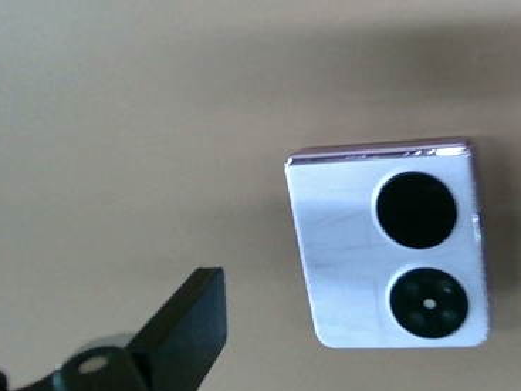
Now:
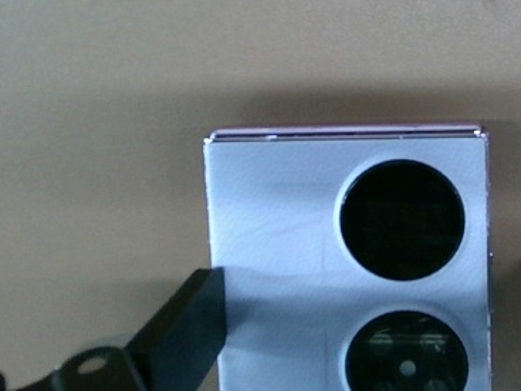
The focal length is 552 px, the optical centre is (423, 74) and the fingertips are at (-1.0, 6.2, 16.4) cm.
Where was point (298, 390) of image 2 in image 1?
[361, 318]
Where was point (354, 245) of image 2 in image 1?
[386, 227]
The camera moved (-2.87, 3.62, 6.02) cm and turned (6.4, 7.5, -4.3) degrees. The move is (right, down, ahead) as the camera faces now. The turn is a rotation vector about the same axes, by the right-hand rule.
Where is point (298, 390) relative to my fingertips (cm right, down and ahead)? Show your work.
Match in image 1: (361, 318)
Lens distortion: small
With the camera's turn undone = (361, 318) rotated by (-6.4, -7.5, 4.3) degrees = (258, 395)
Parallax in x = 258 - 298 = -40 px
Pixels from centre = 258 - 423 = -165 px
Depth = (focal length * move right - pixels from centre * move ahead) / parallax = (552 * (-2.87) - (-165) * 6.02) / (-40) = (-1584.24 - (-993.3)) / (-40) = -590.94 / (-40) = 14.8 cm
Right of the camera = (x - centre x) * depth / focal length = (298 - 423) * 14.8 / 552 = -3.4 cm
Down from the camera = (y - centre y) * depth / focal length = (390 - 74) * 14.8 / 552 = 8.5 cm
Offset = (right, down, depth) - fingertips = (-3.4, 8.5, 14.8) - (-1.0, 6.2, 16.4) = (-2.4, 2.3, -1.6) cm
Would the fingertips close on that exact spot? no
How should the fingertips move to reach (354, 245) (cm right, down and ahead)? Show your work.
Match in image 1: (386, 227)
Lens distortion: small
With the camera's turn undone = (386, 227) rotated by (-6.4, -7.5, 4.3) degrees = (295, 293)
Parallax in x = 295 - 354 = -59 px
Pixels from centre = 295 - 423 = -128 px
Depth = (focal length * move right - pixels from centre * move ahead) / parallax = (552 * (-2.87) - (-128) * 6.02) / (-59) = (-1584.24 - (-770.56)) / (-59) = -813.68 / (-59) = 13.8 cm
Right of the camera = (x - centre x) * depth / focal length = (354 - 423) * 13.8 / 552 = -1.7 cm
Down from the camera = (y - centre y) * depth / focal length = (245 - 74) * 13.8 / 552 = 4.3 cm
Offset = (right, down, depth) - fingertips = (-1.7, 4.3, 13.8) - (-1.0, 6.2, 16.4) = (-0.7, -1.9, -2.6) cm
Would the fingertips close on that exact spot? no
